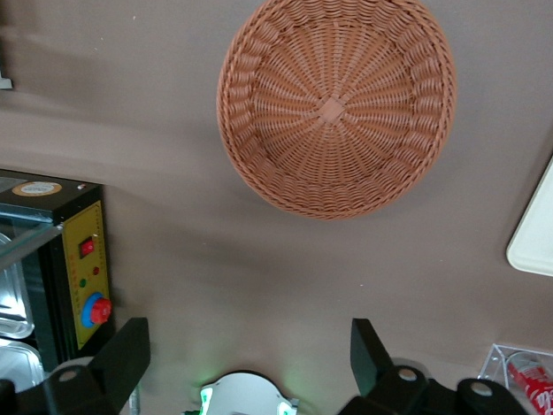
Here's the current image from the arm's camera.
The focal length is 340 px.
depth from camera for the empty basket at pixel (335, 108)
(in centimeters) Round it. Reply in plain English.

It's 47 centimetres away.

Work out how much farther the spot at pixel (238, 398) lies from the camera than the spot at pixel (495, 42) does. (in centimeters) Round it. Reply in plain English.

Looks like 20 centimetres.

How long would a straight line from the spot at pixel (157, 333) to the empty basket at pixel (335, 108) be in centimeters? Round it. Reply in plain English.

They're about 53 centimetres apart.

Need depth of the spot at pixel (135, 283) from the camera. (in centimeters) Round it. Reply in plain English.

Roughly 63 centimetres from the viewpoint.

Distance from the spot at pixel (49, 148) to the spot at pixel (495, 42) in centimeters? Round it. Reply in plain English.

Close to 65 centimetres.

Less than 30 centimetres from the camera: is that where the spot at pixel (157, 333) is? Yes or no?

No

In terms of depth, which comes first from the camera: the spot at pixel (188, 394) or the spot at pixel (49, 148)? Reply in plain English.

That would be the spot at pixel (49, 148).

